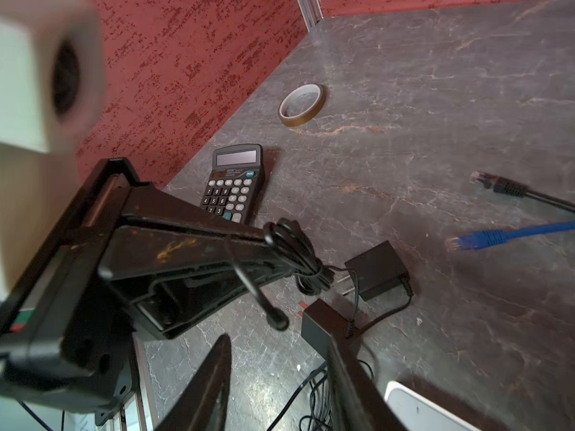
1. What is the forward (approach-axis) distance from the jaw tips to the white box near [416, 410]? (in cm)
3.2 cm
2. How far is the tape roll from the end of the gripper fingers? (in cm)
43.5 cm
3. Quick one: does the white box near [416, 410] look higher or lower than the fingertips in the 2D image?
lower
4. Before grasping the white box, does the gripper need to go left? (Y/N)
N
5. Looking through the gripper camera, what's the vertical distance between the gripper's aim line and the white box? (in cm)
11.3 cm down
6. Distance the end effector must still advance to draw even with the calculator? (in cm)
32.3 cm
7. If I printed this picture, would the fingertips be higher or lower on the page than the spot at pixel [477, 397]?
higher
